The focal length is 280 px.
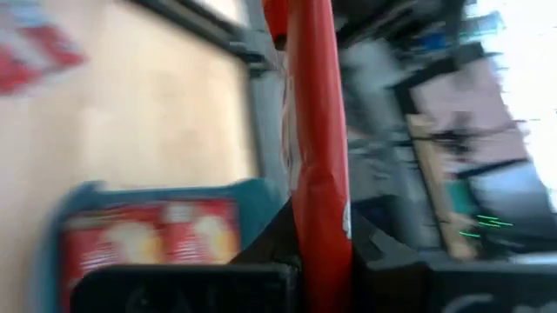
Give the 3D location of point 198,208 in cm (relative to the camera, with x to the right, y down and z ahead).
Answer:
(-10.5, 6.6, 37.0)

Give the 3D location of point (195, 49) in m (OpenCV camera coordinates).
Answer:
(-0.160, -0.208, 0.539)

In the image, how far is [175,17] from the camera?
1.667ft

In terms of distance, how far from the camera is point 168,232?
332 mm

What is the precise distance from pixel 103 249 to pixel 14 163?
128mm

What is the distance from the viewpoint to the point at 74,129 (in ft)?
1.10

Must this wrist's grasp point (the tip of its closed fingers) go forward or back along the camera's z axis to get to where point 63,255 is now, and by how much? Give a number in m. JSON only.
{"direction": "forward", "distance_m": 0.151}

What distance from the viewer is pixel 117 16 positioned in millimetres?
427

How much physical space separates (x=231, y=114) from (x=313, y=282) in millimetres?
526

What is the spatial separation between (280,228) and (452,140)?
2949 mm

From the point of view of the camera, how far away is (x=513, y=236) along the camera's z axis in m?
2.11

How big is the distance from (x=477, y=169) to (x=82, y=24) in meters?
2.83

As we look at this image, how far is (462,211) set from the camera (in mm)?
2277

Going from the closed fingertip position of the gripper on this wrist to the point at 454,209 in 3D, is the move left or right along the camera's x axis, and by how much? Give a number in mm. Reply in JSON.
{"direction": "right", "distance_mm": 1436}

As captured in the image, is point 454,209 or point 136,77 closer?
point 136,77

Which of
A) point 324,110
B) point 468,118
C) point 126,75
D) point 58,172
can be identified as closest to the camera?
point 324,110

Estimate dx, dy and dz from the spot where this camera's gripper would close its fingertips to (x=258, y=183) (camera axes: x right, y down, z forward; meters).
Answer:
(-0.038, 0.017, 0.279)

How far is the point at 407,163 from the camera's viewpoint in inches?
95.13

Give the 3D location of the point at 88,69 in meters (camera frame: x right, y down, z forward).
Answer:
(-0.252, -0.118, 0.370)

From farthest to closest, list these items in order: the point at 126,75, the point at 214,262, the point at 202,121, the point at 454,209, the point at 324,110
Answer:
the point at 454,209
the point at 202,121
the point at 126,75
the point at 214,262
the point at 324,110

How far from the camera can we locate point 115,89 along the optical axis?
0.39 m

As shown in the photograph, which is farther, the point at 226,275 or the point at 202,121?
the point at 202,121

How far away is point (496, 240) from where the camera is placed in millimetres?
2125

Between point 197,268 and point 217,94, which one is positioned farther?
point 217,94

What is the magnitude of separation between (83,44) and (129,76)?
0.07 metres

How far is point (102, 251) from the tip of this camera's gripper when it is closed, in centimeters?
25.6

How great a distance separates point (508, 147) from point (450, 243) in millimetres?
1010
